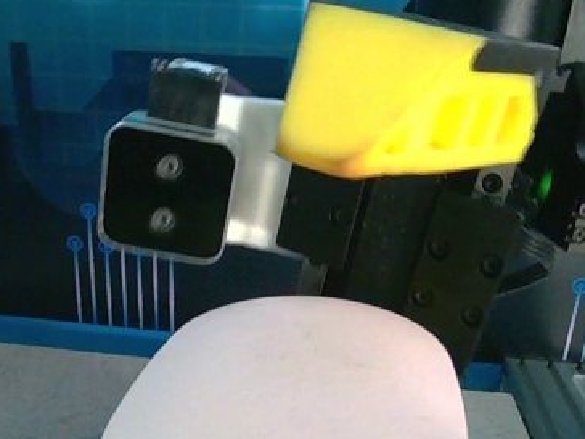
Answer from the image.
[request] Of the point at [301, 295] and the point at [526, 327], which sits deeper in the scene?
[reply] the point at [526, 327]
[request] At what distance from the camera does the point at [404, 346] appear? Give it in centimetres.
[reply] 8.2 centimetres
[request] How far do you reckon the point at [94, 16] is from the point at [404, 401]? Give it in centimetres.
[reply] 62.3 centimetres
